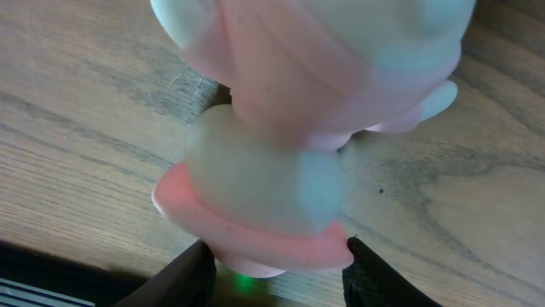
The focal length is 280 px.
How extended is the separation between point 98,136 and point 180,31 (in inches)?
3.23

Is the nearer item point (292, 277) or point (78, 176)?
point (78, 176)

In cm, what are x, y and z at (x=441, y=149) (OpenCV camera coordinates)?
(6.5, -0.2, 10.8)

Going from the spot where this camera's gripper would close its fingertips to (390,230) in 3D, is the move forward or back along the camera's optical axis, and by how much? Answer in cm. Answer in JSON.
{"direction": "forward", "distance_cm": 4.4}

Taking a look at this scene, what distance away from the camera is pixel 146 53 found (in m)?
0.098

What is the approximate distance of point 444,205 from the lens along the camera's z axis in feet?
0.411

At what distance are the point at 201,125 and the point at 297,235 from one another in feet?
0.151

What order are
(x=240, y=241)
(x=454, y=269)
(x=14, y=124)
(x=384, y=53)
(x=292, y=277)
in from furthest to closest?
1. (x=292, y=277)
2. (x=454, y=269)
3. (x=14, y=124)
4. (x=240, y=241)
5. (x=384, y=53)

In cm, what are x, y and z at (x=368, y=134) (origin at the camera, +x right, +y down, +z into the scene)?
(3.6, -0.8, 10.8)

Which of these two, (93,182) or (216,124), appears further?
(93,182)

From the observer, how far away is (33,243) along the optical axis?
19.2 cm

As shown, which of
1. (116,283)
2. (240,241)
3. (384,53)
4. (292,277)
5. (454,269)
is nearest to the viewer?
(384,53)

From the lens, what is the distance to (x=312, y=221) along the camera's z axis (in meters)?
0.085

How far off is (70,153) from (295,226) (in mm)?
120

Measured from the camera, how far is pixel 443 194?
0.121 m

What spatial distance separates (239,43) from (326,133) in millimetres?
33

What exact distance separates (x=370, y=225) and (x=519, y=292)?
103mm

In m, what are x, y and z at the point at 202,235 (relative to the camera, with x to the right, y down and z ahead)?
(-0.022, 0.024, 0.082)

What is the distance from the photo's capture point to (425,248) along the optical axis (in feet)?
0.474

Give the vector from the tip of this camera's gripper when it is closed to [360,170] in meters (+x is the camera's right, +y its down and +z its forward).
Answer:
(0.038, -0.027, 0.024)

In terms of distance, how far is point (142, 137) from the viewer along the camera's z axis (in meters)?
0.122

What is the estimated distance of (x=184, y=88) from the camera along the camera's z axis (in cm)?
10.5

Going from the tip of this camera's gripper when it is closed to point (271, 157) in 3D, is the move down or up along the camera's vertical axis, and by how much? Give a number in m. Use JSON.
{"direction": "up", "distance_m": 0.033}

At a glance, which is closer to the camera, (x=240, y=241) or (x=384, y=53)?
(x=384, y=53)

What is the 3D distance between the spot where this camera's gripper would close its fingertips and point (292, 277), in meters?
0.096

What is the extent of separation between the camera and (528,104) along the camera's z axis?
0.093m
